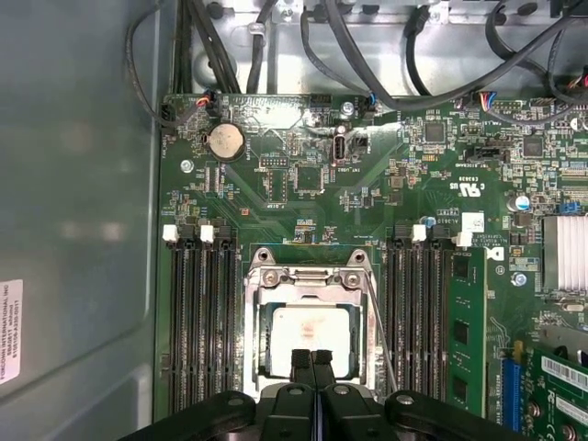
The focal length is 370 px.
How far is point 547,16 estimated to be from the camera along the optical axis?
0.231 meters

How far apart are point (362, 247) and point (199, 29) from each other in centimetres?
16.8

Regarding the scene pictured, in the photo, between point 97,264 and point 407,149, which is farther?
point 407,149

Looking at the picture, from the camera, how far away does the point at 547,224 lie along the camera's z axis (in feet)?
0.679

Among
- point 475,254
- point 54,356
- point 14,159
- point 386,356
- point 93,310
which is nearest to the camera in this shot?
point 14,159

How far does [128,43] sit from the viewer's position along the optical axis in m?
0.176

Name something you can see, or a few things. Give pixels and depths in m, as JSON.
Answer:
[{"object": "cover", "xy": [307, 278], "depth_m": 0.206}, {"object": "chip", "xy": [312, 329], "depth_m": 0.203}]

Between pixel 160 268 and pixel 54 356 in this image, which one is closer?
pixel 54 356

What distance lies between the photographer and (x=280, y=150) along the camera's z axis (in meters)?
0.215

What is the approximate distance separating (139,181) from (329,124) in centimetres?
11.2

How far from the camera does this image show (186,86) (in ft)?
0.761

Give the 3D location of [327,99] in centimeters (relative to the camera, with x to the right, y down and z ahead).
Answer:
(2.1, -7.3, 21.4)

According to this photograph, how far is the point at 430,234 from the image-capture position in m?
0.198

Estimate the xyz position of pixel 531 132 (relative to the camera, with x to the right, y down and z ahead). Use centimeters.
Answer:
(14.2, -5.4, 21.3)

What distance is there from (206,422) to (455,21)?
0.856 feet

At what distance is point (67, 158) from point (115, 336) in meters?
0.087

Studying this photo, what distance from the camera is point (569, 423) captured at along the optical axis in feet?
0.536

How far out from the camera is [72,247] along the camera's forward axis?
5.38 inches
